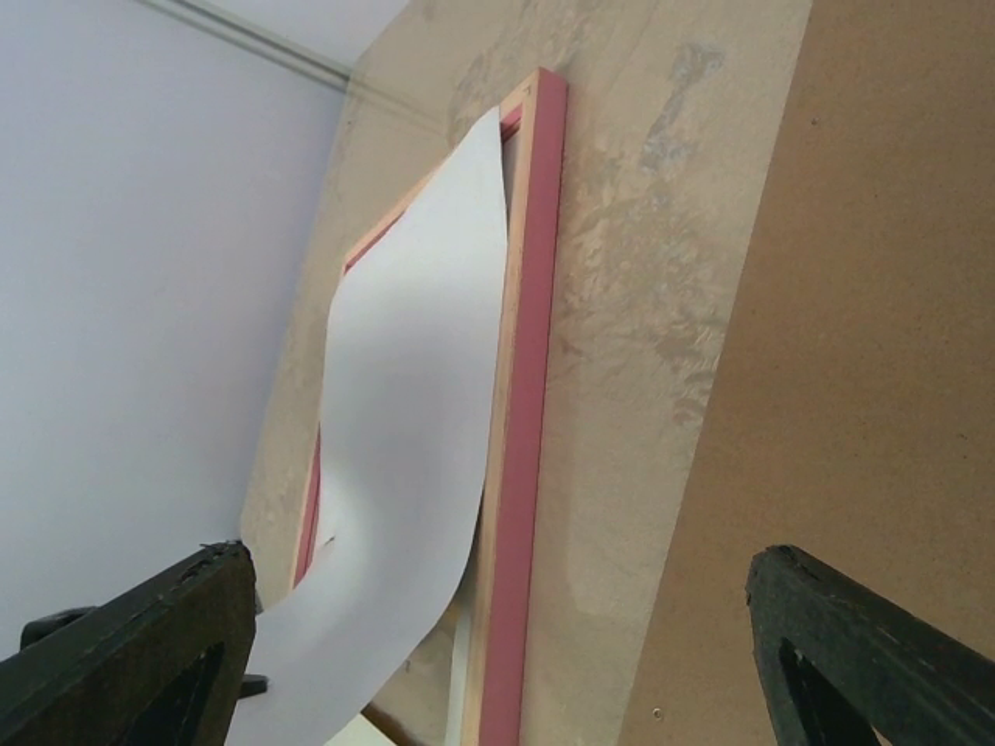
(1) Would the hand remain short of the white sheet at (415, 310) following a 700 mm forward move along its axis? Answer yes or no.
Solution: No.
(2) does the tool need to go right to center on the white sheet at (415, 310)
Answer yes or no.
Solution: No.
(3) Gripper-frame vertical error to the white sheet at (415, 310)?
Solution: 76 mm down.
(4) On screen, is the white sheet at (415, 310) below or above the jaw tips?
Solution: Above.
